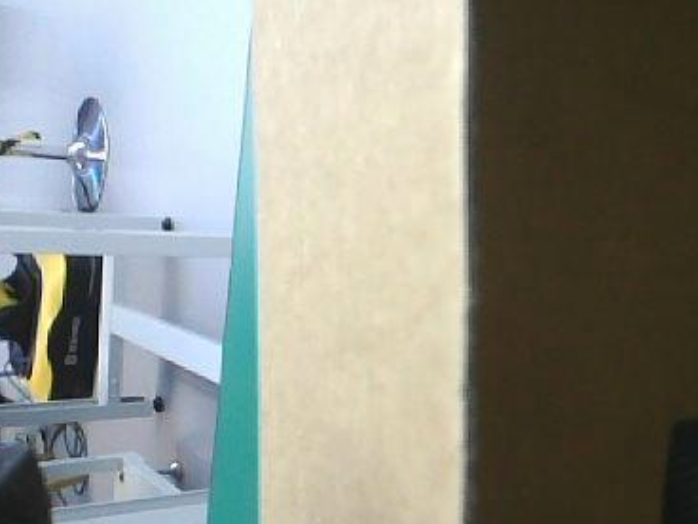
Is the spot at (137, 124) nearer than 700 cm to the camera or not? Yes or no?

yes

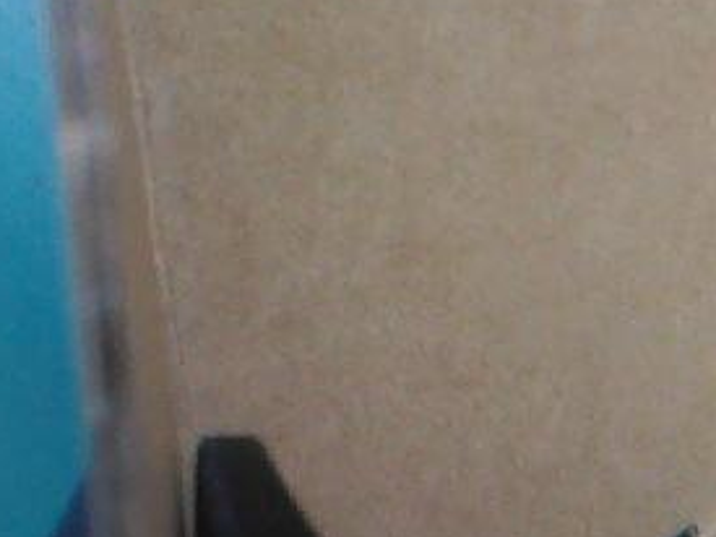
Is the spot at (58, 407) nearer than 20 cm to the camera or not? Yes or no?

no

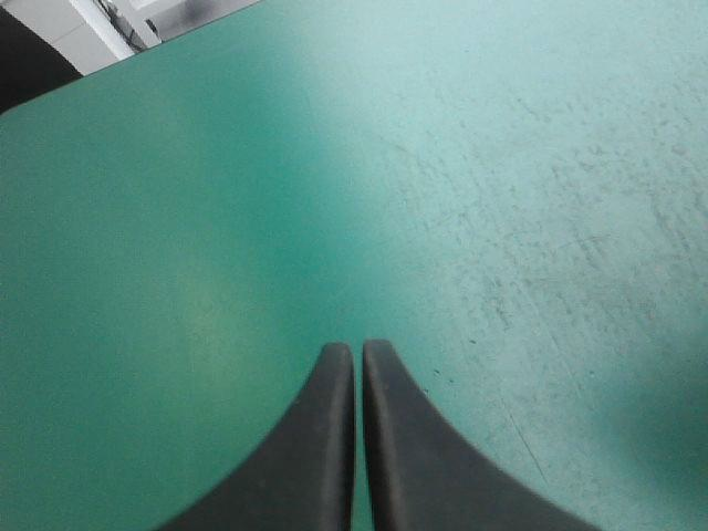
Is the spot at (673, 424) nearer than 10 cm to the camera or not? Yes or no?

no

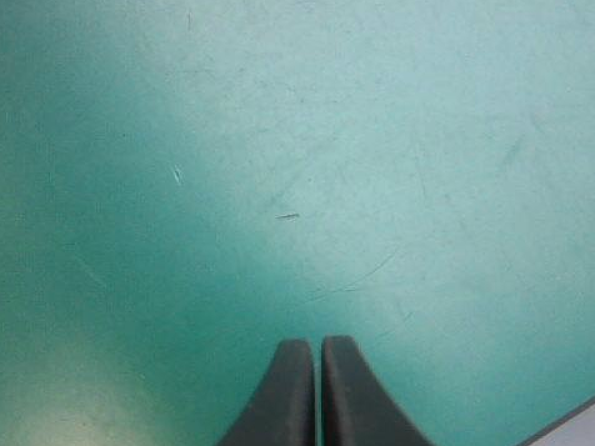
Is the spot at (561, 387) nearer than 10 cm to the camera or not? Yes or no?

no

